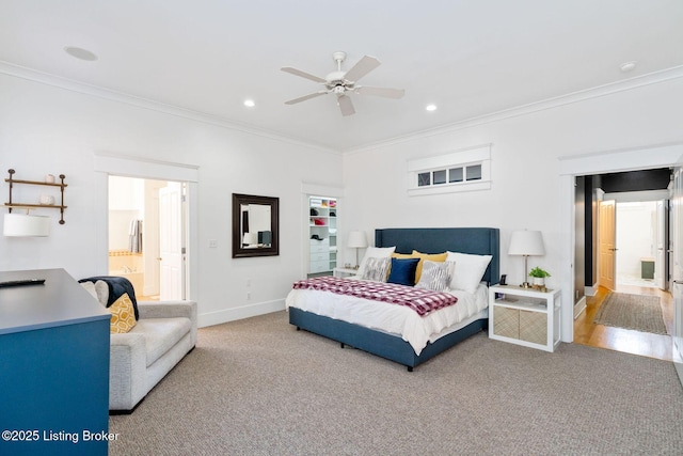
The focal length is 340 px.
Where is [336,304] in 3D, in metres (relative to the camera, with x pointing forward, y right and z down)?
(3.82, -0.05, 0.87)

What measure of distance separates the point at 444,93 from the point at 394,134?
63.5 inches

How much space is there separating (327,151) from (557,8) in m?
4.25

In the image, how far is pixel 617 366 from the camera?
3.25m

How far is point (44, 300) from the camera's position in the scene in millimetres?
1444

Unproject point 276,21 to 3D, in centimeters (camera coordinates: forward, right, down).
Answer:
(254, -49, -155)

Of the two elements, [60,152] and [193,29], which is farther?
[60,152]

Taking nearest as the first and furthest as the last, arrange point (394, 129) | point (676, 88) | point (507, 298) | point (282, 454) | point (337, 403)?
point (282, 454) → point (337, 403) → point (676, 88) → point (507, 298) → point (394, 129)

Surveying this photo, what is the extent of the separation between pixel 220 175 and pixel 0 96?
2.26 m

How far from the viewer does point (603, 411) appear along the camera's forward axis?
2.47 metres

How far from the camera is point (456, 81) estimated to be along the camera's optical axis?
3.56 meters

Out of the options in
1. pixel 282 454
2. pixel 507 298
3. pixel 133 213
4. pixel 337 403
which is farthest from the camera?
pixel 133 213

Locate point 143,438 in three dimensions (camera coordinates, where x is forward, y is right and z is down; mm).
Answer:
(2178, -1278, 1357)

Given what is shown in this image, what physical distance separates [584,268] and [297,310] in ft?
16.9

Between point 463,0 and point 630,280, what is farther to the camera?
point 630,280

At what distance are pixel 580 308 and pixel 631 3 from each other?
174 inches

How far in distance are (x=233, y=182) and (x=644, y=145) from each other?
4950mm

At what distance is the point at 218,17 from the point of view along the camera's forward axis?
8.14ft

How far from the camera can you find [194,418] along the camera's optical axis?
2.41m

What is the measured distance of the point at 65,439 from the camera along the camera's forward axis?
1.11 meters

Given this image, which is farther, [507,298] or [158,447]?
[507,298]

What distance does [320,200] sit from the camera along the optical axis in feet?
21.6

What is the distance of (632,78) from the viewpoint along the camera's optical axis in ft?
11.4
